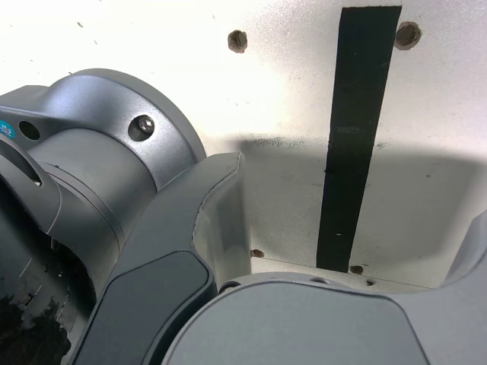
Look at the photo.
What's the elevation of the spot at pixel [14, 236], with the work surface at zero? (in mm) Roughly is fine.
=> 90
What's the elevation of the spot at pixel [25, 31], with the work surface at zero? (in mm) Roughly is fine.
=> 0
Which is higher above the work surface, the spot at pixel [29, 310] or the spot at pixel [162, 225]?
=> spot at pixel [29, 310]
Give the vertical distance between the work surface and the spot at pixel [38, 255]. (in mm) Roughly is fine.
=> 87
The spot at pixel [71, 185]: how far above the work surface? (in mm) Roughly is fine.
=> 58
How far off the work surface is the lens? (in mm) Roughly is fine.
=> 129
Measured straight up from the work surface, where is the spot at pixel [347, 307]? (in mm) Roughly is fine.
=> 96
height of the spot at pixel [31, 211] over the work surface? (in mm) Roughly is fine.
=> 83
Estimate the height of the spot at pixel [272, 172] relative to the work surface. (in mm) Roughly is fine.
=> 0
